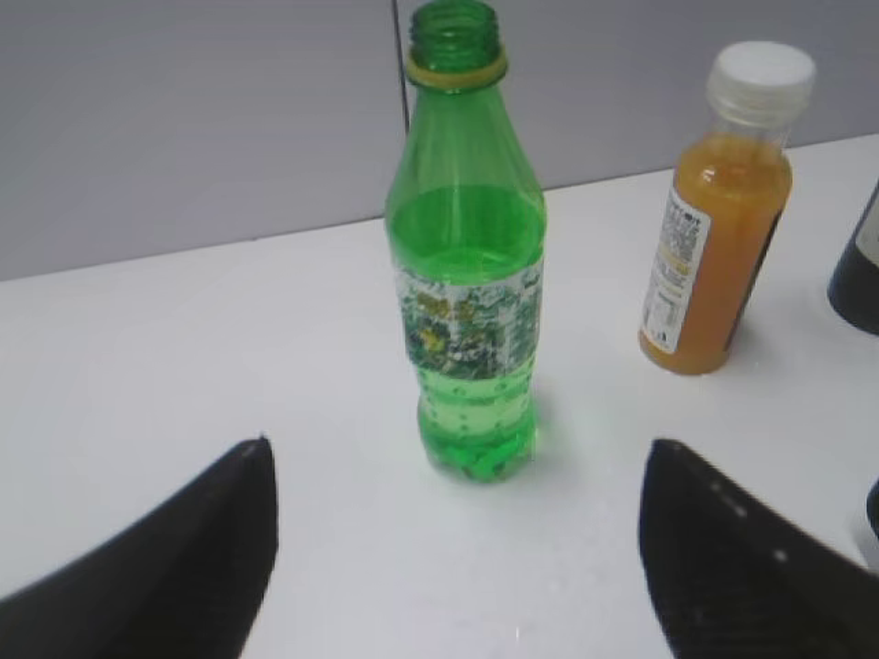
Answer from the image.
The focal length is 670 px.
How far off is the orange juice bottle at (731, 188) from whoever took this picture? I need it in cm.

29.1 cm

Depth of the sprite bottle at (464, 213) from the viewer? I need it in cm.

22.9 cm

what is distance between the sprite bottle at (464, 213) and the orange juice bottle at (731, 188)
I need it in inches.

5.2 in

